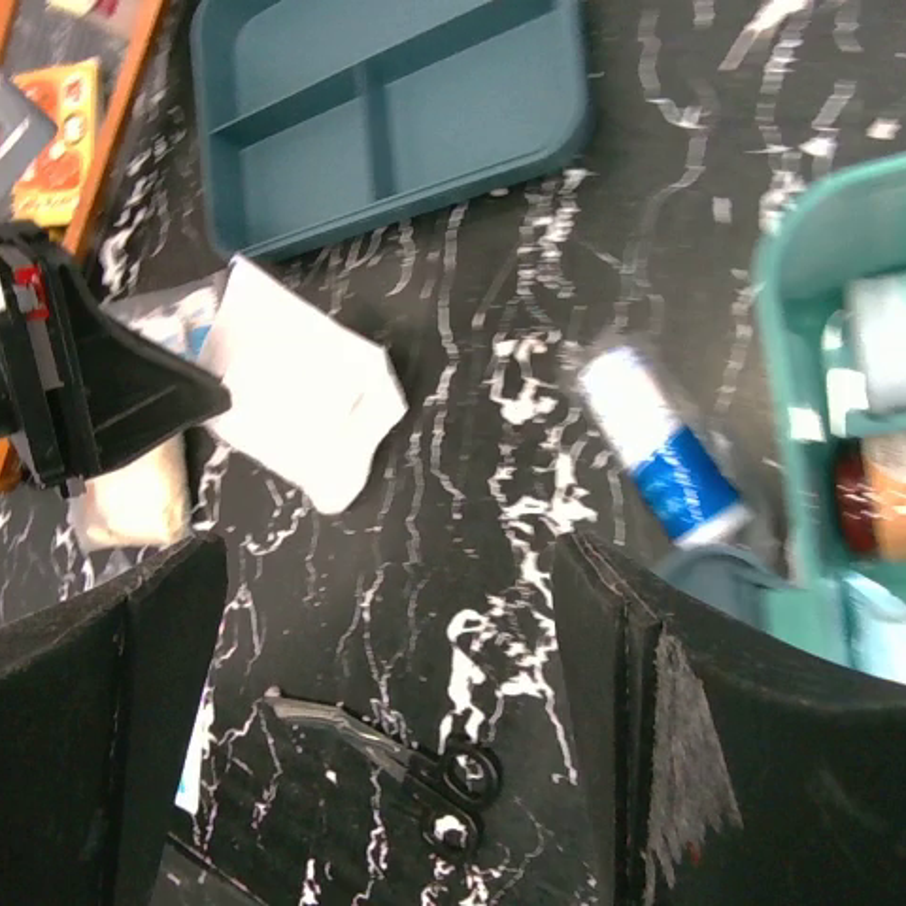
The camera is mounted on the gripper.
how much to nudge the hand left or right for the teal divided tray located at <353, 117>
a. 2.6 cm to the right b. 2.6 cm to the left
b
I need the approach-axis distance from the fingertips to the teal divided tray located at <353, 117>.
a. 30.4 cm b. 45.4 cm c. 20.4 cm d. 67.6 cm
a
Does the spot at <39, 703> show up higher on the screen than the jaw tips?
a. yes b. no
b
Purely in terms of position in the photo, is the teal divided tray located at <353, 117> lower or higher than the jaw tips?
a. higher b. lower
a
